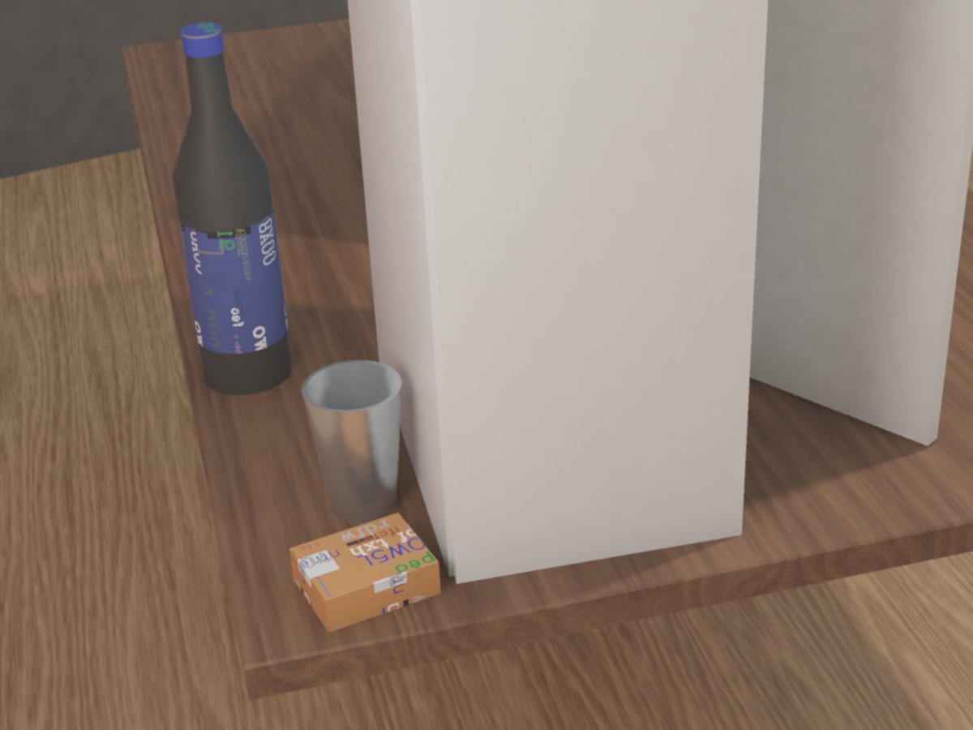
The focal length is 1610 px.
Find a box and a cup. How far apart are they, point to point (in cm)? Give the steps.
Box: pixel (365, 572), depth ≈ 107.3 cm
Cup: pixel (356, 435), depth ≈ 112.2 cm
Offset in the image plane ≈ 8.9 cm
Depth offset = 112.2 - 107.3 = 4.9 cm
Total distance = √(offset in the image plane² + depth offset²) = √(8.9² + 4.9²) = 10.2 cm
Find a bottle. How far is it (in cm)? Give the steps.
Position in the image: (228, 232)
Edges: (197, 24), (253, 393)
Size in the image = √((253 - 197)² + (393 - 24)²) = 373 px
True size ≈ 30.6 cm
Distance from the camera = focal length · true size / size in the image = 1610 · 30.6 / 373 = 132.1 cm
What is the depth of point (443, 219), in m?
0.965
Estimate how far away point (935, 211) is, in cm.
113.1
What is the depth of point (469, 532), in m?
1.085
